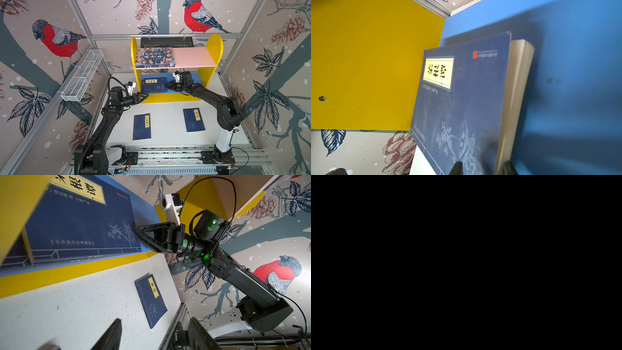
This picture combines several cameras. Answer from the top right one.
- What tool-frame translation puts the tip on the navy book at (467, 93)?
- 1.1 centimeters to the left, 2.9 centimeters up and 4.3 centimeters forward
